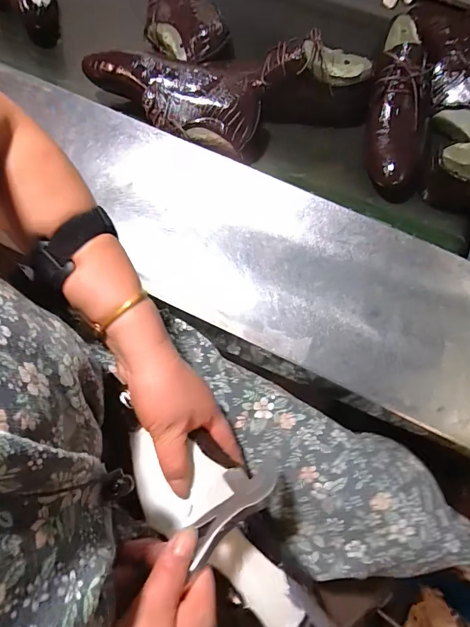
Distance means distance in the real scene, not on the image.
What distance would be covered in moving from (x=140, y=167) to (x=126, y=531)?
1.458ft

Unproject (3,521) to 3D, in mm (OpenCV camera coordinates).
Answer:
(-103, 92, 171)

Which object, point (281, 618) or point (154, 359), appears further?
point (281, 618)

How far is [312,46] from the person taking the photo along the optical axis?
0.506 meters

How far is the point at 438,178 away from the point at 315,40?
250 millimetres

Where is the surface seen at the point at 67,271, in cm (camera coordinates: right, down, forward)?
(-13.3, -3.3, 30.1)

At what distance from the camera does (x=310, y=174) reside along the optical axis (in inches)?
23.09

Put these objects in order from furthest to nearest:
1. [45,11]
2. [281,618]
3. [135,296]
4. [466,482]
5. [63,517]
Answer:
[466,482], [45,11], [281,618], [135,296], [63,517]

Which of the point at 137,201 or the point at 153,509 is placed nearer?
the point at 153,509

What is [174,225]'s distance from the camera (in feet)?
1.658

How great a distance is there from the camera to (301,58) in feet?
1.687

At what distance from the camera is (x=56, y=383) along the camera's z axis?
0.226m

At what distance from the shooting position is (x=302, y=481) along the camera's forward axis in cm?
37.5

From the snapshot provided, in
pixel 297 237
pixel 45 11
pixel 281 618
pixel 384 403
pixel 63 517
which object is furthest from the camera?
pixel 45 11

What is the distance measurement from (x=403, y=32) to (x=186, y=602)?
2.399 ft

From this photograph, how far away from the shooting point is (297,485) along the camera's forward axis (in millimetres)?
377

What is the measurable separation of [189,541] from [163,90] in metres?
0.547

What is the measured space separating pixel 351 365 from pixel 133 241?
32.3 cm

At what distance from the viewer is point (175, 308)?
477 millimetres

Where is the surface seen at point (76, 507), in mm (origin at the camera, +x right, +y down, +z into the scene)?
(-90, 110, 218)

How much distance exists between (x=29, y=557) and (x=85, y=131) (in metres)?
0.541

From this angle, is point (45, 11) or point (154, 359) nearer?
point (154, 359)

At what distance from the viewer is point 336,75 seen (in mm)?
534
